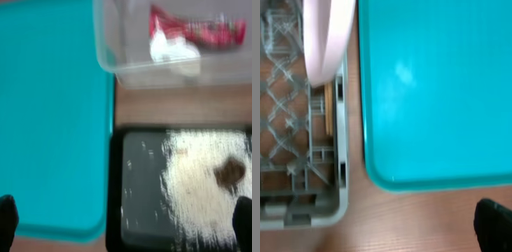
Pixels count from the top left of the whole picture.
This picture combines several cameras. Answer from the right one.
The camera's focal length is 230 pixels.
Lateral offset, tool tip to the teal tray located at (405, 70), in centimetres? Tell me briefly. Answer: 6.0 cm right or so.
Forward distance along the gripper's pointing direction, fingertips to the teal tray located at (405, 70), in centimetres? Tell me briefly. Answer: 28.8 cm ahead.
